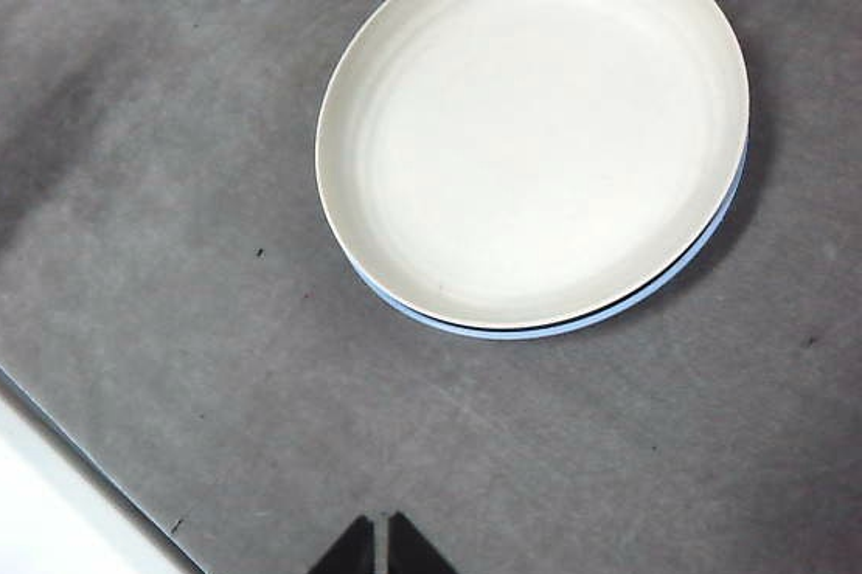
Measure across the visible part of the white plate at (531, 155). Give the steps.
Real size ≈ 19.8 cm
Edges: (316, 169), (743, 169)
Size in pixels = 743 - 316 = 427 px
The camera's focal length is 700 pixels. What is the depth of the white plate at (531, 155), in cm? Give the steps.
Distance from the camera = focal length · real size / size in pixels = 700 · 19.8 / 427 = 32.5 cm
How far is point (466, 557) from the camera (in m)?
0.32
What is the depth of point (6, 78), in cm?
51.1
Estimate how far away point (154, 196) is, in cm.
43.6
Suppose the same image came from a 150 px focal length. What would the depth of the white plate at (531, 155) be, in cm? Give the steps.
Distance from the camera = focal length · real size / size in pixels = 150 · 19.8 / 427 = 7.0 cm
